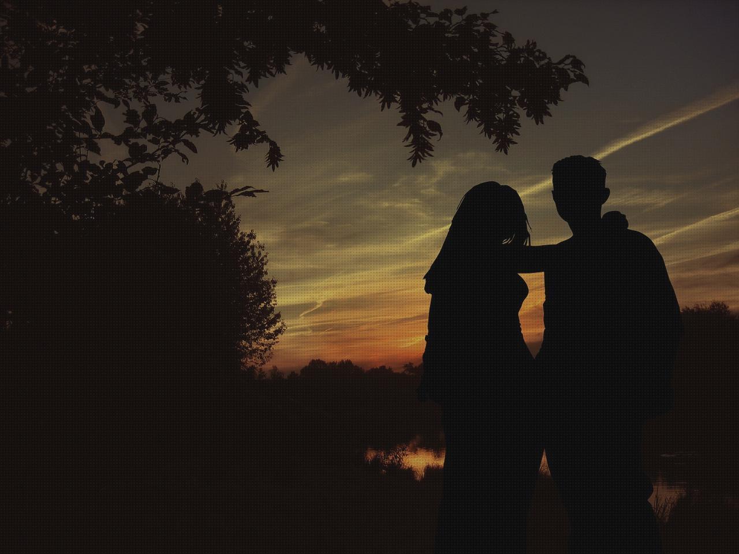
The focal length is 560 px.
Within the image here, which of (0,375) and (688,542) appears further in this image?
(688,542)

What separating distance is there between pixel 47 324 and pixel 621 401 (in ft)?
13.1

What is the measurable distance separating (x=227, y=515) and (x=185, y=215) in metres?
6.98

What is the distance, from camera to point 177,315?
15.0ft

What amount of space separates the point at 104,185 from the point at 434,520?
9000 millimetres

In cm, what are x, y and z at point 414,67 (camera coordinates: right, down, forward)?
(36, -164, 439)

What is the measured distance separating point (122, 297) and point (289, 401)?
1608 centimetres

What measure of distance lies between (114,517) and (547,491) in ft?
36.8

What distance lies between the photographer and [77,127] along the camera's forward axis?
15.4ft

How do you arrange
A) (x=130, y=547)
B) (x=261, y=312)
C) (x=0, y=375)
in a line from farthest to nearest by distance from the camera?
(x=261, y=312)
(x=130, y=547)
(x=0, y=375)

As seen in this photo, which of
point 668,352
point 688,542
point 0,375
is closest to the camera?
point 668,352

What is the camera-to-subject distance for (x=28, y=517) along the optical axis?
6336mm

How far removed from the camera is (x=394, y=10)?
4.32 metres

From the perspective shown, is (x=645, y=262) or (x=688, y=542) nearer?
(x=645, y=262)

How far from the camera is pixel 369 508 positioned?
11375 mm

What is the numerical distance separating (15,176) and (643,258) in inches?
179

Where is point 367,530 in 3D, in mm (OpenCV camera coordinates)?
(-34, 4246, 9391)

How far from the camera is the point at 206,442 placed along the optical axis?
1334cm

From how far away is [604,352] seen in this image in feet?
11.1

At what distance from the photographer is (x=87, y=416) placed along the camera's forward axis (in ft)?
14.9

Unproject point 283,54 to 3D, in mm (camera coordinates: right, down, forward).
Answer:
(-663, -1722, 4332)

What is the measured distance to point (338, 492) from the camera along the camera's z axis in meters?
12.9

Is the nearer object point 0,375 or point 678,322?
point 678,322
